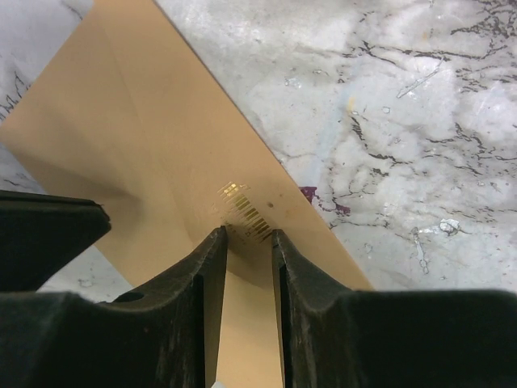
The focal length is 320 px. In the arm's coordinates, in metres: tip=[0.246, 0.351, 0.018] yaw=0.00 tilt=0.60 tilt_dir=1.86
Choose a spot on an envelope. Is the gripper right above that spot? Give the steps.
Envelope: pixel (126, 125)
Going straight down, the gripper lands at: (250, 234)
Gap right in the image ≈ -0.057 m
Gap up in the image ≈ 0.052 m
Image right, in the arm's axes = (cos(yaw), sin(yaw)) = (cos(0.00), sin(0.00)) = (1.000, 0.000)
Image up, in the arm's axes = (-sin(yaw), cos(yaw)) = (0.000, 1.000)
Move = gap right × image right + gap up × image up = -0.057 × (1.000, 0.000) + 0.052 × (0.000, 1.000) = (-0.057, 0.052) m
New position = tip + move = (0.246, 0.351) + (-0.057, 0.052) = (0.189, 0.403) m
Length of the move = √((-0.057)² + 0.052²) = 0.077 m
Lined up (within 0.02 m)? 0.077 ≥ 0.02, so no
